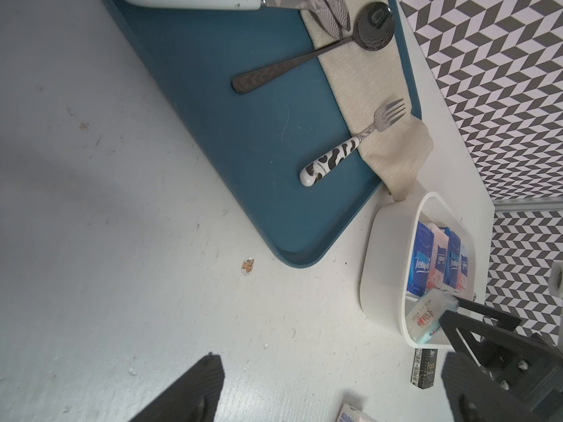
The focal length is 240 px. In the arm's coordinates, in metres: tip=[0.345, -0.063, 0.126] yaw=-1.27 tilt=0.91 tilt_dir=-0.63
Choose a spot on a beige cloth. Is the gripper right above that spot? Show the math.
Beige cloth: pixel (366, 78)
Where the gripper would land: (210, 299)
Offset right in the image: about 0.160 m
Offset up in the image: about 0.207 m
Image right, in the arm's axes = (cos(yaw), sin(yaw)) = (cos(-1.27), sin(-1.27)) = (0.296, -0.955)
Image up, in the arm's axes = (-sin(yaw), cos(yaw)) = (0.955, 0.296)
Move = offset right * image right + offset up * image up = 0.160 * (0.296, -0.955) + 0.207 * (0.955, 0.296) = (0.245, -0.092) m
Target = tip + move = (0.345, -0.063) + (0.245, -0.092) = (0.590, -0.155) m
Length of the move = sqrt(0.245^2 + (-0.092)^2) = 0.262 m
Lined up (within 0.02 m)? 0.262 >= 0.02, so no
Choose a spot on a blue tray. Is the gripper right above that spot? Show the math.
Blue tray: pixel (263, 132)
Where the gripper would land: (210, 299)
Offset right in the image: about 0.039 m
Offset up in the image: about 0.121 m
Image right, in the arm's axes = (cos(yaw), sin(yaw)) = (cos(-1.27), sin(-1.27)) = (0.296, -0.955)
Image up, in the arm's axes = (-sin(yaw), cos(yaw)) = (0.955, 0.296)
Move = offset right * image right + offset up * image up = 0.039 * (0.296, -0.955) + 0.121 * (0.955, 0.296) = (0.127, -0.001) m
Target = tip + move = (0.345, -0.063) + (0.127, -0.001) = (0.472, -0.064) m
Length of the move = sqrt(0.127^2 + (-0.001)^2) = 0.127 m
Lined up (within 0.02 m)? 0.127 >= 0.02, so no
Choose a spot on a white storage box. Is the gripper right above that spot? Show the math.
White storage box: pixel (387, 302)
Where the gripper would land: (210, 299)
Offset right in the image: about 0.161 m
Offset up in the image: about -0.026 m
Image right, in the arm's axes = (cos(yaw), sin(yaw)) = (cos(-1.27), sin(-1.27)) = (0.296, -0.955)
Image up, in the arm's axes = (-sin(yaw), cos(yaw)) = (0.955, 0.296)
Move = offset right * image right + offset up * image up = 0.161 * (0.296, -0.955) + (-0.026) * (0.955, 0.296) = (0.023, -0.161) m
Target = tip + move = (0.345, -0.063) + (0.023, -0.161) = (0.368, -0.224) m
Length of the move = sqrt(0.023^2 + (-0.161)^2) = 0.163 m
Lined up (within 0.02 m)? 0.163 >= 0.02, so no
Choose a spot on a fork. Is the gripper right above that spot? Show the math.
Fork: pixel (389, 113)
Where the gripper would land: (210, 299)
Offset right in the image: about 0.204 m
Offset up in the image: about 0.181 m
Image right, in the arm's axes = (cos(yaw), sin(yaw)) = (cos(-1.27), sin(-1.27)) = (0.296, -0.955)
Image up, in the arm's axes = (-sin(yaw), cos(yaw)) = (0.955, 0.296)
Move = offset right * image right + offset up * image up = 0.204 * (0.296, -0.955) + 0.181 * (0.955, 0.296) = (0.233, -0.141) m
Target = tip + move = (0.345, -0.063) + (0.233, -0.141) = (0.578, -0.204) m
Length of the move = sqrt(0.233^2 + (-0.141)^2) = 0.272 m
Lined up (within 0.02 m)? 0.272 >= 0.02, so no
